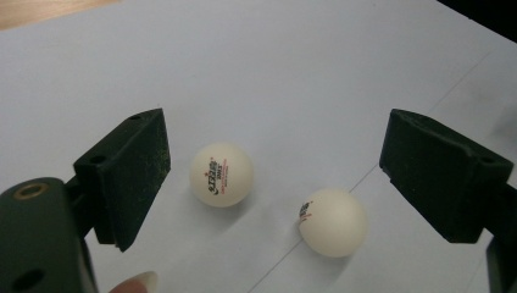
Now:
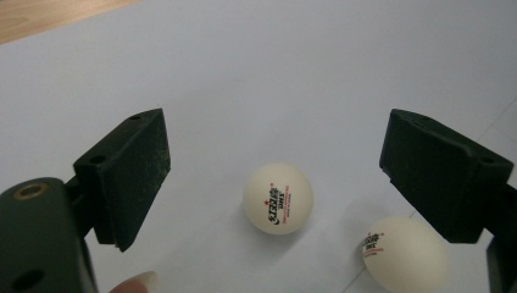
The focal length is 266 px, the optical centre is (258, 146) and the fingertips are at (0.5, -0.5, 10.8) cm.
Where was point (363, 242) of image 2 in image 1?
[299, 212]
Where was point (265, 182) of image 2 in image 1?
[206, 157]
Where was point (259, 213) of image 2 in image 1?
[200, 184]
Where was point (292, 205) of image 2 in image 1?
[229, 177]
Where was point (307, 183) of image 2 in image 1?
[248, 160]
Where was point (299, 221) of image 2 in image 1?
[239, 194]
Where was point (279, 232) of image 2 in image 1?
[221, 204]
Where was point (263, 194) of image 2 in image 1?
[204, 167]
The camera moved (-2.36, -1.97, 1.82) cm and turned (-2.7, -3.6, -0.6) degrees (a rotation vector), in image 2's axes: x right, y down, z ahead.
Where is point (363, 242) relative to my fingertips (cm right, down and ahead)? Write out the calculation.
In image 1: (299, 212)
Lens distortion: small
Without the rotation = (299, 212) rotated by (2.7, 3.6, 0.6) degrees = (315, 200)
Disparity in x = 315 − 363 = -48 px
Pixels from centre = 315 − 258 = 57 px
Depth = (focal length × move right − pixels from centre × move ahead) / disparity = (266 × (-2.36) − 57 × 1.82) / (-48) = (-627.76 − 103.74) / (-48) = -731.5 / (-48) = 15.2 cm
Right of the camera = (x − centre x) × depth / focal length = (363 − 258) × 15.2 / 266 = 6.0 cm
Down from the camera = (y − centre y) × depth / focal length = (242 − 146) × 15.2 / 266 = 5.5 cm
From the fingertips = (right, down, depth) − fingertips = (6.0, 5.5, 15.2) − (0.5, -0.5, 10.8) = (5.5, 6.0, 4.4) cm
Is that point where the fingertips would close? no
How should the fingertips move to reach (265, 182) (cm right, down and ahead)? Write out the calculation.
In image 1: (206, 157)
Lens distortion: small
Without the rotation = (206, 157) rotated by (2.7, 3.6, 0.6) degrees = (223, 144)
Disparity in x = 223 − 265 = -42 px
Pixels from centre = 223 − 258 = -35 px
Depth = (focal length × move right − pixels from centre × move ahead) / disparity = (266 × (-2.36) − (-35) × 1.82) / (-42) = (-627.76 − (-63.7)) / (-42) = -564.06 / (-42) = 13.4 cm
Right of the camera = (x − centre x) × depth / focal length = (265 − 258) × 13.4 / 266 = 0.4 cm
Down from the camera = (y − centre y) × depth / focal length = (182 − 146) × 13.4 / 266 = 1.8 cm
From the fingertips = (right, down, depth) − fingertips = (0.4, 1.8, 13.4) − (0.5, -0.5, 10.8) = (-0.1, 2.3, 2.6) cm
Is that point where the fingertips would close? no
